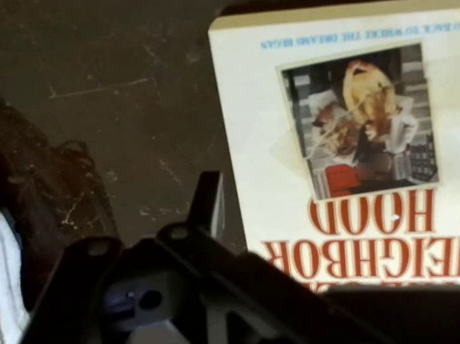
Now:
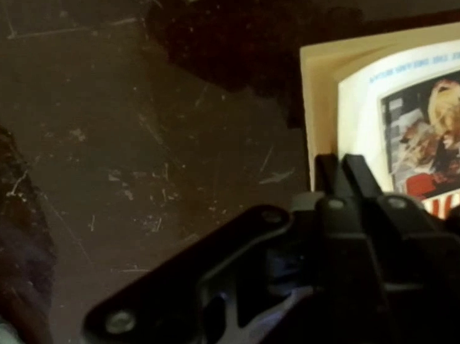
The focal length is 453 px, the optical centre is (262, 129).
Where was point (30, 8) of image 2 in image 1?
[64, 73]
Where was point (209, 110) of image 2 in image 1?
[220, 157]
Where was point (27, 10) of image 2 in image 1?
[62, 75]
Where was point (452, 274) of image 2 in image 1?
on the gripper
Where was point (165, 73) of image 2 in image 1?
[178, 124]
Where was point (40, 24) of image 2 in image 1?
[73, 86]
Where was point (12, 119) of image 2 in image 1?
[59, 162]
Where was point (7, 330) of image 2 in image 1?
hidden
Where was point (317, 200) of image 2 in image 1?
on the gripper
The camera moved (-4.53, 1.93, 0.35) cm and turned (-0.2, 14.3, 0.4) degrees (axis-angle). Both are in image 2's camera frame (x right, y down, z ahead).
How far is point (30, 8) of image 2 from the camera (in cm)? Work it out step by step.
Match in image 1: (64, 73)
Lens distortion: small
With the camera's turn undone = (64, 73) rotated by (0.2, -14.3, -0.4) degrees = (-91, 64)
Parallax in x = -91 - 30 = -121 px
Pixels from centre = -91 - 262 = -353 px
Depth = (focal length · move right - pixels from centre · move ahead) / parallax = (453 · (-4.53) - (-353) · 0.35) / (-121) = (-2052.09 - (-123.55)) / (-121) = -1928.54 / (-121) = 15.9 cm
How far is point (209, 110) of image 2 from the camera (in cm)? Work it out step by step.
Match in image 1: (220, 157)
Lens distortion: small
With the camera's turn undone = (220, 157) rotated by (0.2, -14.3, -0.4) degrees = (101, 158)
Parallax in x = 101 - 209 = -108 px
Pixels from centre = 101 - 262 = -161 px
Depth = (focal length · move right - pixels from centre · move ahead) / parallax = (453 · (-4.53) - (-161) · 0.35) / (-108) = (-2052.09 - (-56.35)) / (-108) = -1995.74 / (-108) = 18.5 cm
